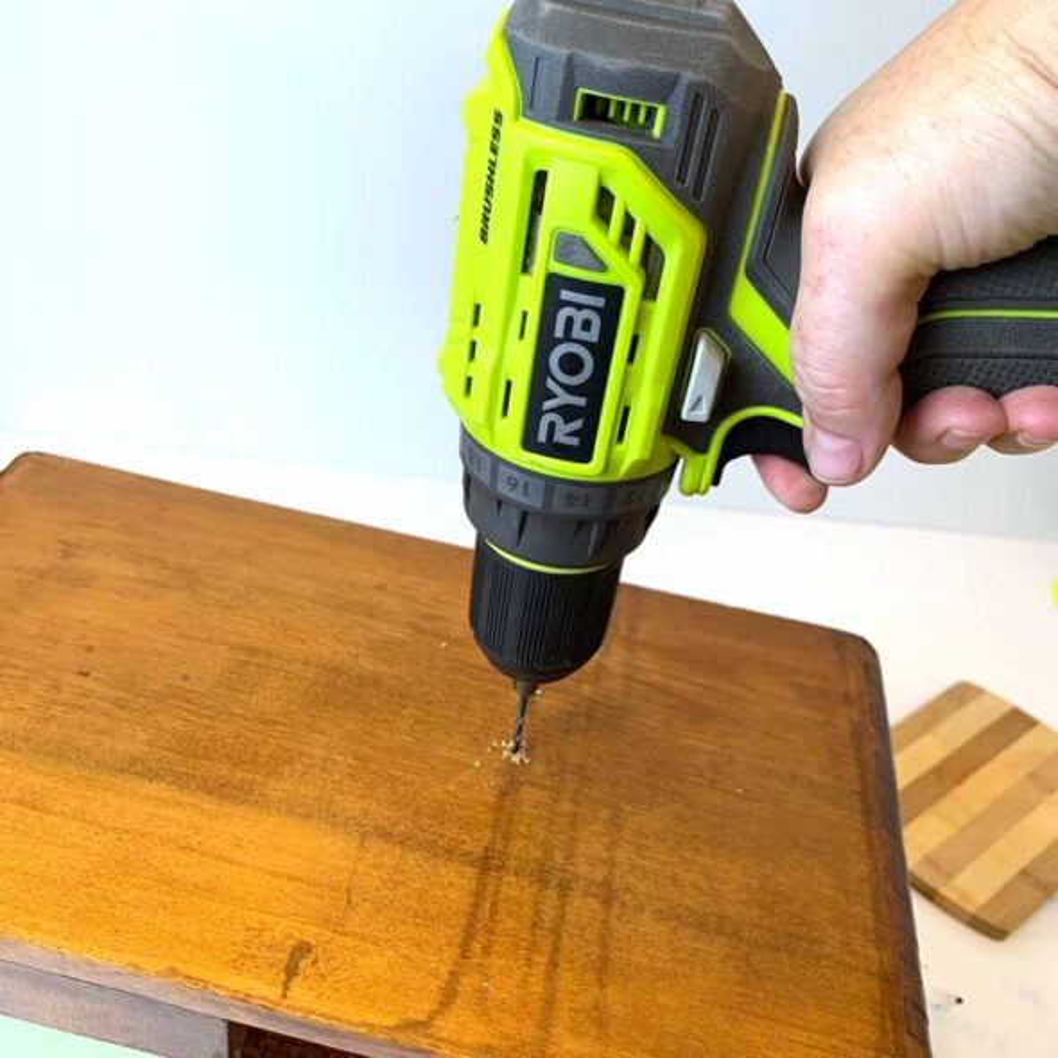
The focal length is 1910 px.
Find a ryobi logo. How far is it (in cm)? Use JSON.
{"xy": [571, 368], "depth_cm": 52.2}
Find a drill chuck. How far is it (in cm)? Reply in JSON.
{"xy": [538, 615], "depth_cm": 57.1}
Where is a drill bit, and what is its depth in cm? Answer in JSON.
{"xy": [520, 716], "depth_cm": 63.9}
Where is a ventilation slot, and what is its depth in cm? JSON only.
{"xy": [698, 147], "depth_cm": 49.7}
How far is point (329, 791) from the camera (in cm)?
62.3
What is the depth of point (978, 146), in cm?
48.9
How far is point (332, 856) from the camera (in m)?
0.60
